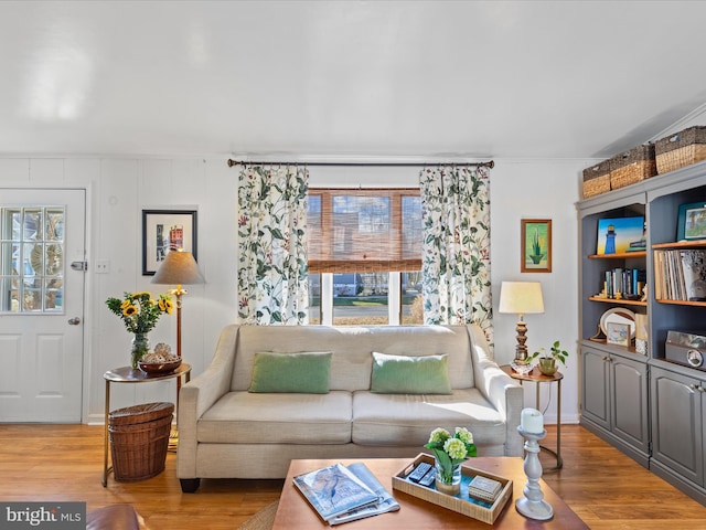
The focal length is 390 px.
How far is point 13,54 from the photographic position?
190 cm

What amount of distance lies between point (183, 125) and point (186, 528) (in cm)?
249

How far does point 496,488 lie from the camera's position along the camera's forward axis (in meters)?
1.57

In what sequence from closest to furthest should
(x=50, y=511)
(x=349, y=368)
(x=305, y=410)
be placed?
1. (x=50, y=511)
2. (x=305, y=410)
3. (x=349, y=368)

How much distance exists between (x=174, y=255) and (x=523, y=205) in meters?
2.92

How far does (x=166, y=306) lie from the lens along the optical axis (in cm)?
282

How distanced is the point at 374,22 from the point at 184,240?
2.44 m

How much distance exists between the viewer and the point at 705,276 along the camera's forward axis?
7.77 ft

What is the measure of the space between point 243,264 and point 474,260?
6.46ft

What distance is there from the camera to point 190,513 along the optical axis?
212 centimetres

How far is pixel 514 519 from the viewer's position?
4.82 feet

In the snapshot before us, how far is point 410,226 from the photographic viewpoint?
11.2ft

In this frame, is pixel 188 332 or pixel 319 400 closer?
pixel 319 400

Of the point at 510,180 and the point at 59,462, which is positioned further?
the point at 510,180

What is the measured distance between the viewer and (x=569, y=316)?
135 inches

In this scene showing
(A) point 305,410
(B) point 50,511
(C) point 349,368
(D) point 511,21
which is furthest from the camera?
(C) point 349,368

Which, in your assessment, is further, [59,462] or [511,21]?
[59,462]

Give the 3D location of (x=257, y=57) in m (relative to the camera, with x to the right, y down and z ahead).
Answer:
(-0.48, -1.03, 1.94)

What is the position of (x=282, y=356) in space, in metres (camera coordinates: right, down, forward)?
(-0.51, 0.67, 2.86)

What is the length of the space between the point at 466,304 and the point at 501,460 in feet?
4.98

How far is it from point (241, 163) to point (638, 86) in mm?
2823

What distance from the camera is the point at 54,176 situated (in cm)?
338

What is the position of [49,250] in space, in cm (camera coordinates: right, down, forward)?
(-264, -13, 338)
